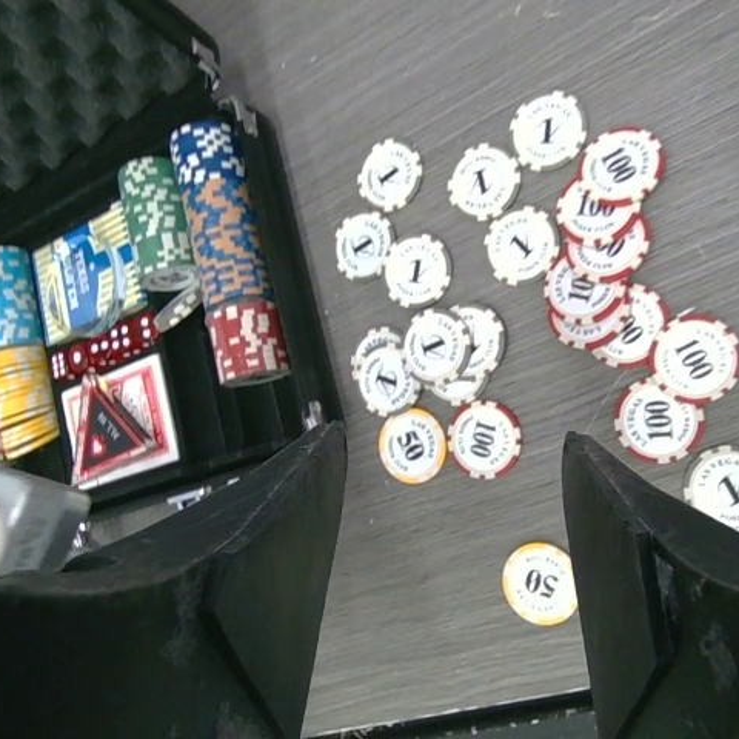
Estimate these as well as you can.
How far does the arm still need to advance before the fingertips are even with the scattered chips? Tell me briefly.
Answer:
That'd be 14.6 centimeters.
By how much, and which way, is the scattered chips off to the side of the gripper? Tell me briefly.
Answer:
About 6.0 centimeters to the right.
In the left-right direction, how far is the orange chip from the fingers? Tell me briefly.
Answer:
Around 4.1 centimeters to the right.
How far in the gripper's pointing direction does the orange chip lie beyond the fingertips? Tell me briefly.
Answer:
Approximately 4.6 centimeters.
